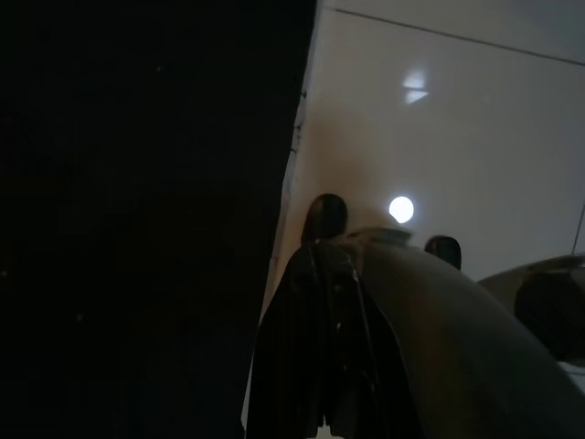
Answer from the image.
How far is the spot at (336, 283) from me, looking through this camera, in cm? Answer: 8.0 cm.
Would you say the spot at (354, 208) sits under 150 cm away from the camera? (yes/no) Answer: Yes.
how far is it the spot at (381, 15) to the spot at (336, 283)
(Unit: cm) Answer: 63.7 cm.
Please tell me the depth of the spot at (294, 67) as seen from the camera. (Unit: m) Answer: 0.589 m.
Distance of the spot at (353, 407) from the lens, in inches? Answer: 2.7 in.
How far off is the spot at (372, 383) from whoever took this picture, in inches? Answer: 2.6 in.
